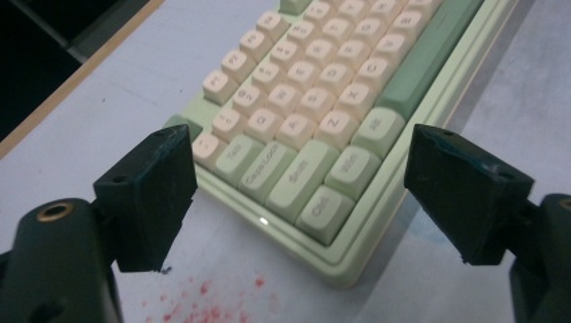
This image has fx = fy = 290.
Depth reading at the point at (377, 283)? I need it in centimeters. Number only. 12.8
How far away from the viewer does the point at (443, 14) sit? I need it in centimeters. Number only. 15.5
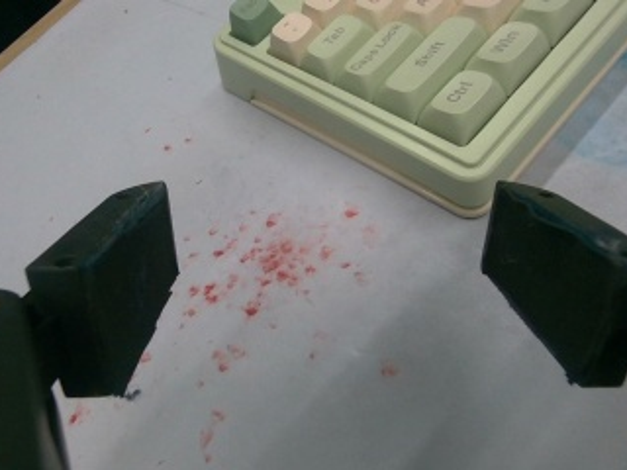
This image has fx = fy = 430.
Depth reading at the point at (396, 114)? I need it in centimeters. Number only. 14.2
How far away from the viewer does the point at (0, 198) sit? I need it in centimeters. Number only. 24.3
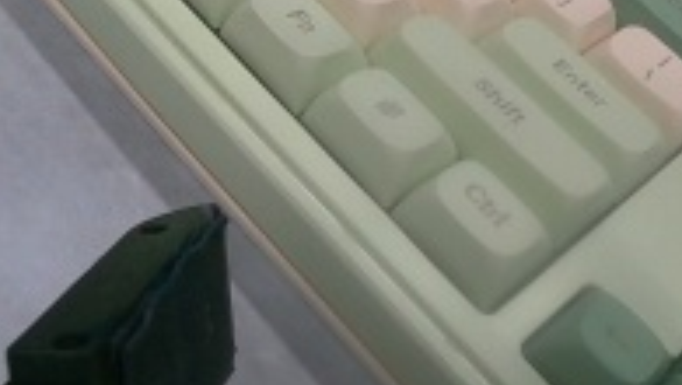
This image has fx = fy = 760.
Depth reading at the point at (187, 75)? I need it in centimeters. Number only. 13.7
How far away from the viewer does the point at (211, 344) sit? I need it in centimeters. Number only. 9.0
